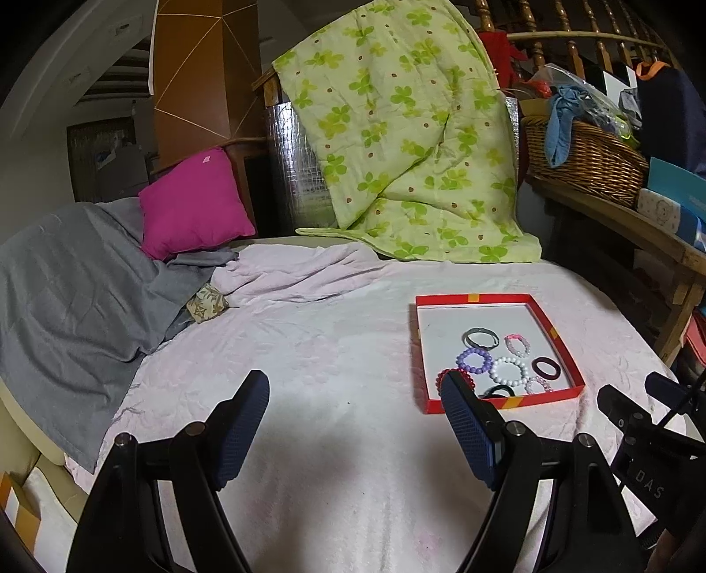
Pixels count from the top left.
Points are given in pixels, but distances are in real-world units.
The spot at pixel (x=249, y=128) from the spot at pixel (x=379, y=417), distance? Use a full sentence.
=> The 3D distance between the spot at pixel (x=249, y=128) and the spot at pixel (x=379, y=417) comes to 1089 millimeters.
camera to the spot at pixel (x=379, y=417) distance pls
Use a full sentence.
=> The spot at pixel (x=379, y=417) appears at a camera distance of 350 millimeters.
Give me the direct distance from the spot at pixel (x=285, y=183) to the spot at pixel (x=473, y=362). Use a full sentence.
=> The Euclidean distance from the spot at pixel (x=285, y=183) to the spot at pixel (x=473, y=362) measures 997 millimeters.
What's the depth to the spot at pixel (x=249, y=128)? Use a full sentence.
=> From where the picture was taken, the spot at pixel (x=249, y=128) is about 859 millimeters away.
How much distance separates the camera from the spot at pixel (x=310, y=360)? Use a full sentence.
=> The camera is separated from the spot at pixel (x=310, y=360) by 458 millimeters.
